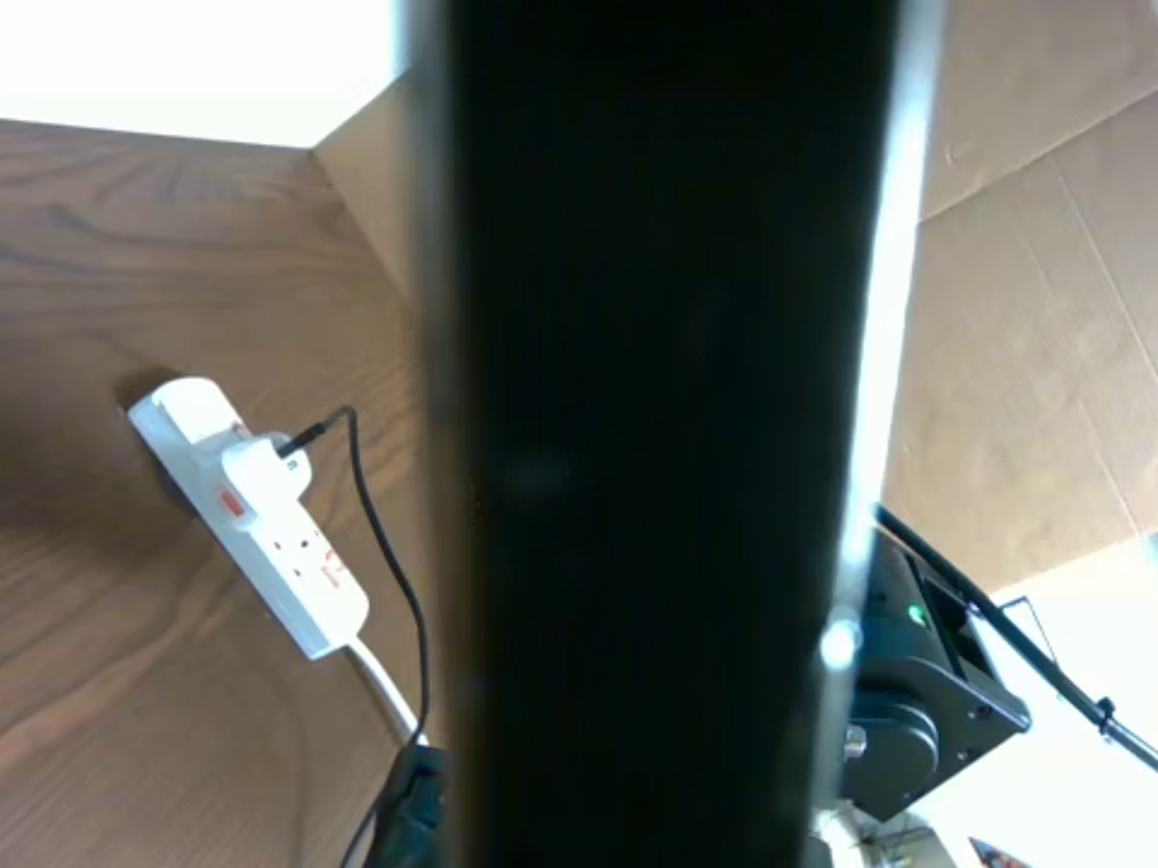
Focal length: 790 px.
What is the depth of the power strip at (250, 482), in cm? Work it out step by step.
Actual size ≈ 20.3 cm
Endpoints: (175, 381), (358, 627)
Size in the image = √((358 - 175)² + (627 - 381)²) = 307 px
Distance = focal length · actual size / size in the image = 790 · 20.3 / 307 = 52.2 cm
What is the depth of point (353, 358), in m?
0.75
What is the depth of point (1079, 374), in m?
0.78
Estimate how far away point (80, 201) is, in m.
0.54
